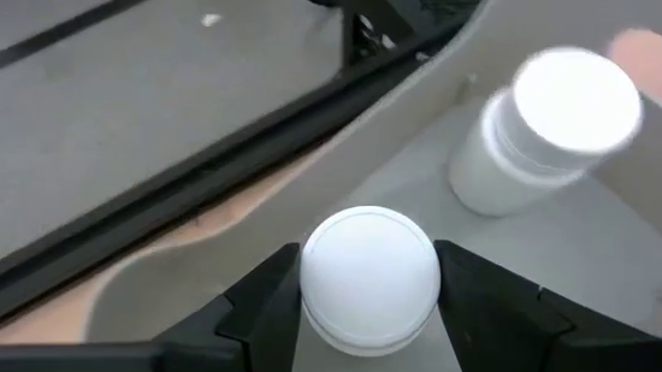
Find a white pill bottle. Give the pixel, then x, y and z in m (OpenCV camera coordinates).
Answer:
[370,281], at (0.010, 0.025, 0.102)

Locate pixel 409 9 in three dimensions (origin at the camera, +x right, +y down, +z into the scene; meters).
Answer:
(0.114, -0.256, 0.563)

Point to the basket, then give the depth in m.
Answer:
[614, 242], 0.173 m

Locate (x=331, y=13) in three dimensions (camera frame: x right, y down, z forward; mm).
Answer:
(1, -560, 1263)

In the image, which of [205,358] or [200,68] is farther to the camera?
[200,68]

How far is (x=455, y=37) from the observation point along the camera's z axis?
0.197 metres

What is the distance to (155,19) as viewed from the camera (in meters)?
1.266

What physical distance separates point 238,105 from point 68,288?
3.396 feet

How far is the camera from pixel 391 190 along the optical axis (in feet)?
0.596

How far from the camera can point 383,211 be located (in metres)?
0.109

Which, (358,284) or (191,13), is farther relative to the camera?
(191,13)

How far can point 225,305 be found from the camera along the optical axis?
0.069m

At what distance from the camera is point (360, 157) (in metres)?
0.158

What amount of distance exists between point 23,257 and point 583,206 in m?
0.246

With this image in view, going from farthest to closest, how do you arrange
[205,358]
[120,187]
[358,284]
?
[120,187] → [358,284] → [205,358]

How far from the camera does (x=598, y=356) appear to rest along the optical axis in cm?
4.9

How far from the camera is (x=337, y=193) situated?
170 millimetres

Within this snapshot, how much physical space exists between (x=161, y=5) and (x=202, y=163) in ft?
4.461

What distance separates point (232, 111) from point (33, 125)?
604 mm
